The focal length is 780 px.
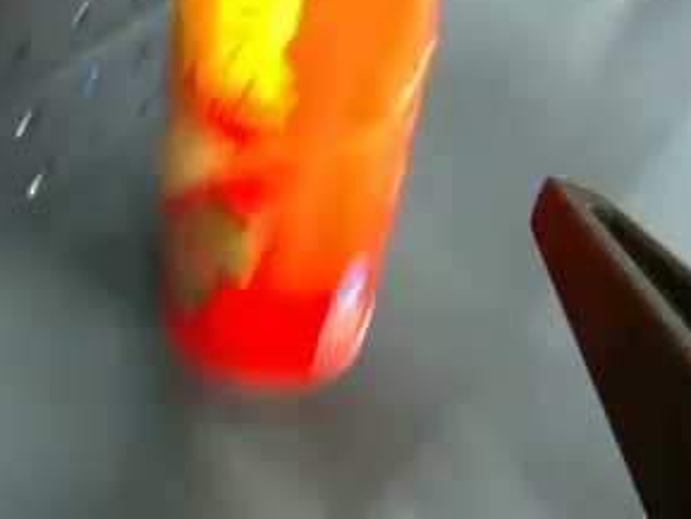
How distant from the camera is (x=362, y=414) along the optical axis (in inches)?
9.72

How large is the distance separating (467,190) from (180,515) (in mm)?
165

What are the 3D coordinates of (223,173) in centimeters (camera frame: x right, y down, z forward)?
(-2.8, -2.0, 18.1)

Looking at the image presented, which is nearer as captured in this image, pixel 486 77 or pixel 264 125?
pixel 264 125

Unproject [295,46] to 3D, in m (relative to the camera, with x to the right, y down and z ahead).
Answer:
(-0.010, -0.041, 0.152)

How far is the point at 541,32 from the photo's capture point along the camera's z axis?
39.5cm

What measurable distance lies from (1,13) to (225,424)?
14.2cm

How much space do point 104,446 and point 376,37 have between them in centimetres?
14.4

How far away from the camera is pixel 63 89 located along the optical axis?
0.256 metres

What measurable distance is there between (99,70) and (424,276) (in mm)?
135

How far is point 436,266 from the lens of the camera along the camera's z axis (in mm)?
287

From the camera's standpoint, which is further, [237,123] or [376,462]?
[376,462]

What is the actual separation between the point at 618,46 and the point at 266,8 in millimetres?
285

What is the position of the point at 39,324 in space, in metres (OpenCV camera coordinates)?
(-0.101, 0.022, 0.249)

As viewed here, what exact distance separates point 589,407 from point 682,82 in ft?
0.607

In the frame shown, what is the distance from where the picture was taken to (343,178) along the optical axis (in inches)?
7.21

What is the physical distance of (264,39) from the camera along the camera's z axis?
0.151 meters

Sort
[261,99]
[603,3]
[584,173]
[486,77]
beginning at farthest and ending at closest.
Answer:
[603,3]
[486,77]
[584,173]
[261,99]

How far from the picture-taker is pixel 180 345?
24.5 centimetres

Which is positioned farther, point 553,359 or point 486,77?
point 486,77

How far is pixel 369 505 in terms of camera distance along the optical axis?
0.751 ft

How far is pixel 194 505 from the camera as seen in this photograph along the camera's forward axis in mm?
221

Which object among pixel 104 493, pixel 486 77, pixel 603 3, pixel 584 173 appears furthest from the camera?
pixel 603 3
